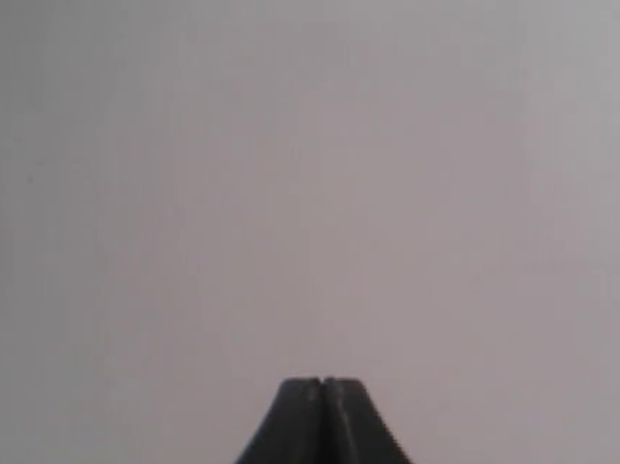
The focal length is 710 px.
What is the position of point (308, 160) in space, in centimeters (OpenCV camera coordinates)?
(-0.1, -6.9, 67.9)

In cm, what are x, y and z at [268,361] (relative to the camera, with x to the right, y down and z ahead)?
(-4.2, 13.0, 70.7)

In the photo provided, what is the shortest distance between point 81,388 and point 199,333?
0.435 feet

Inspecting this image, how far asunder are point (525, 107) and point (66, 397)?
53.2 centimetres

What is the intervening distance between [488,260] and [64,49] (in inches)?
17.76

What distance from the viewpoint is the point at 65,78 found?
68.0cm

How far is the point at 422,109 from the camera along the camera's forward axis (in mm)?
668

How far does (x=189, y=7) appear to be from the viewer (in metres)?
0.667

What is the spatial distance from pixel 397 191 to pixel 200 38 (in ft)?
0.772

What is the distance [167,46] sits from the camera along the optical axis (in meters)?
0.672

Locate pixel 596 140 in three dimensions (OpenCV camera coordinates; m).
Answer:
(0.268, -0.086, 0.665)

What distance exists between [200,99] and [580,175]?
1.203 ft

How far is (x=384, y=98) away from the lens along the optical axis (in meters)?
0.668

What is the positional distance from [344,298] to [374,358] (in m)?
0.068

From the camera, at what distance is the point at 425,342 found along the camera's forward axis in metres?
0.697

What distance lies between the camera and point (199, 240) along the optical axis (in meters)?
0.693

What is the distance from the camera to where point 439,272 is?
2.256 ft

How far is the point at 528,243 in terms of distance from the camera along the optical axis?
68.0 centimetres
